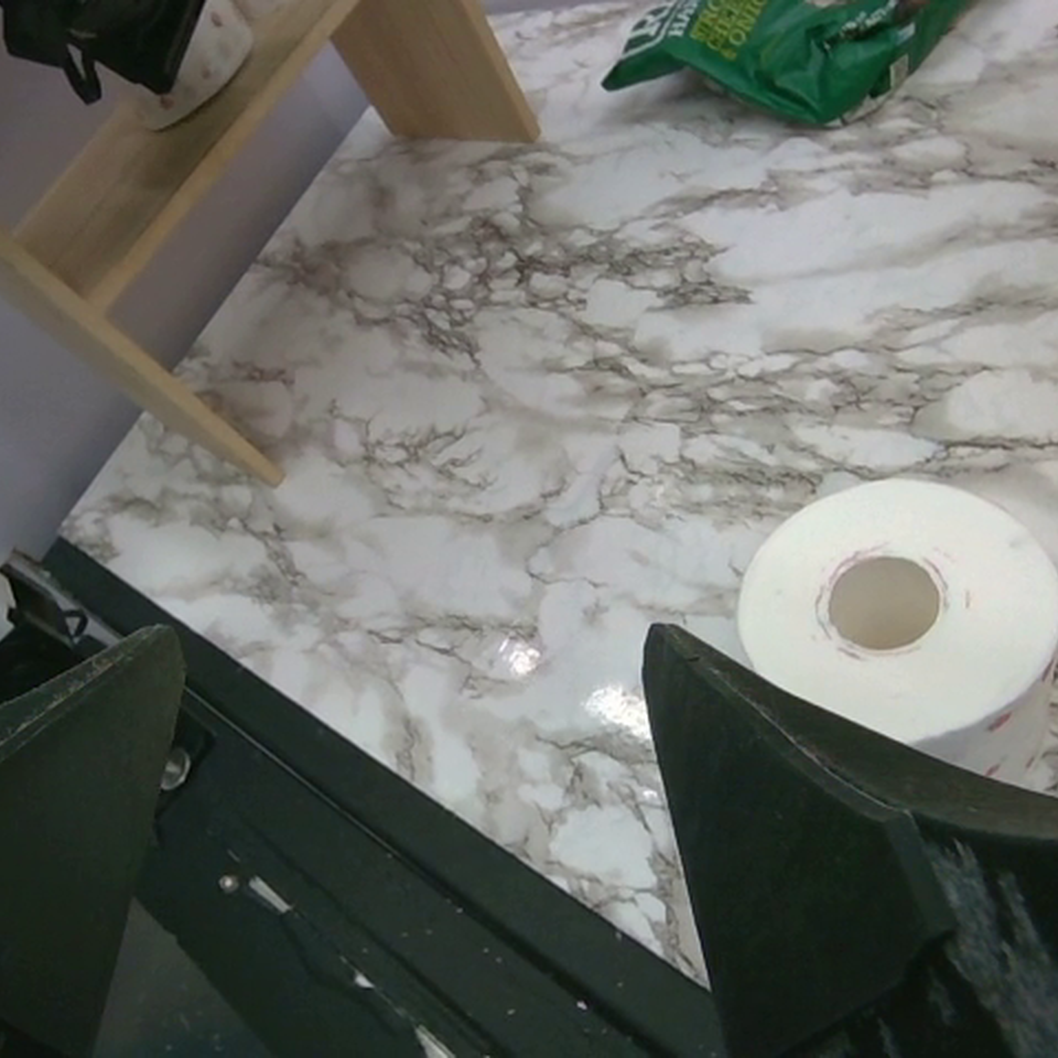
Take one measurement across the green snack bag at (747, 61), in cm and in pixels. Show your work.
Physical size ≈ 21.3 cm
Edge pixels: (618, 61), (920, 61)
Size in pixels = 920 - 618 = 302 px
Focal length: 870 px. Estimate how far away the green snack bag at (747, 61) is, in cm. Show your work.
Depth = focal length · physical size / size in pixels = 870 · 21.3 / 302 = 61.4 cm
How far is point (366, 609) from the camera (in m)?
0.602
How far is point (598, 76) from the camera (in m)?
0.775
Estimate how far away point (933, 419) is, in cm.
46.8
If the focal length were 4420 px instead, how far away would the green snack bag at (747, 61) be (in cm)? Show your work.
Depth = focal length · physical size / size in pixels = 4420 · 21.3 / 302 = 311.7 cm
